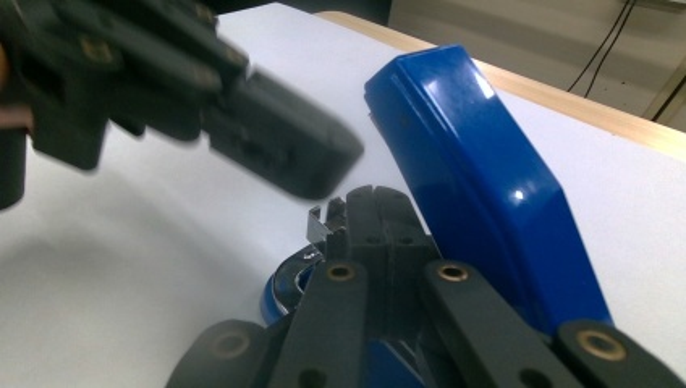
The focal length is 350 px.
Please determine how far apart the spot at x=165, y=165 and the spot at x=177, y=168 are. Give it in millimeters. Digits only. 7
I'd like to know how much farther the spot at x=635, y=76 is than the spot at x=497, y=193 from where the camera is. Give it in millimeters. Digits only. 994
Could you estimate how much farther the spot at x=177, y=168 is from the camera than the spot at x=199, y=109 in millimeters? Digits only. 108
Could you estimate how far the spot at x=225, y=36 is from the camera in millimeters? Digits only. 350
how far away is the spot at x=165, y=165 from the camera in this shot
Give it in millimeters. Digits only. 199
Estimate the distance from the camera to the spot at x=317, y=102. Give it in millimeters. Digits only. 261
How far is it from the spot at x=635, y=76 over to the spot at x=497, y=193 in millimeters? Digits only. 1363
